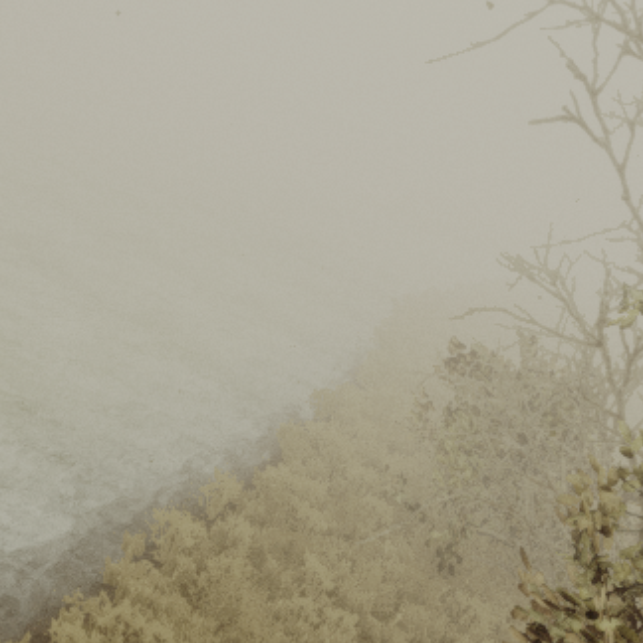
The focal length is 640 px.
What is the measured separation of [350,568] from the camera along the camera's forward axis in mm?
10101

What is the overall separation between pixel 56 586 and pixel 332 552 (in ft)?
12.2

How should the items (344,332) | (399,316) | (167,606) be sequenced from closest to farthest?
(167,606), (344,332), (399,316)

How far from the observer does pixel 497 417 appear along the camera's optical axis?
33.6 ft

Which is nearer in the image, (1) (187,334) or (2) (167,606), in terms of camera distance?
(2) (167,606)

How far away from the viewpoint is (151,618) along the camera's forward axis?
288 inches

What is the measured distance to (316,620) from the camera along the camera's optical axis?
27.3ft

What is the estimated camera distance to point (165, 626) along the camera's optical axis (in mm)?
7180

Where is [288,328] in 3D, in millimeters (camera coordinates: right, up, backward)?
(-1095, -123, -20157)

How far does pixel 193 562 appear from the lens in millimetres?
8442

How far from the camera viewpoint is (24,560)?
765 cm

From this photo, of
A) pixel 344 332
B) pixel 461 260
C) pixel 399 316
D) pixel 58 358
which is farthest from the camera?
pixel 461 260

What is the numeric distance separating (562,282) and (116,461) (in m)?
7.05

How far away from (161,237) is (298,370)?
1072cm

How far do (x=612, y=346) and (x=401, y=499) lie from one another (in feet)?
92.8

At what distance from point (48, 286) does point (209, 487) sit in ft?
30.4

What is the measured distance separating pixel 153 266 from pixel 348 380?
799 cm

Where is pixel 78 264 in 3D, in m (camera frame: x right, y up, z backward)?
(-7.38, 1.72, -18.46)

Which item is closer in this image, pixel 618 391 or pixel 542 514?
pixel 618 391

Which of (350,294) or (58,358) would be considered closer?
(58,358)

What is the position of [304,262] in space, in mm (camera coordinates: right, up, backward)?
(-865, 2828, -29586)

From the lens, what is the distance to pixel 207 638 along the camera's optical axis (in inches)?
274
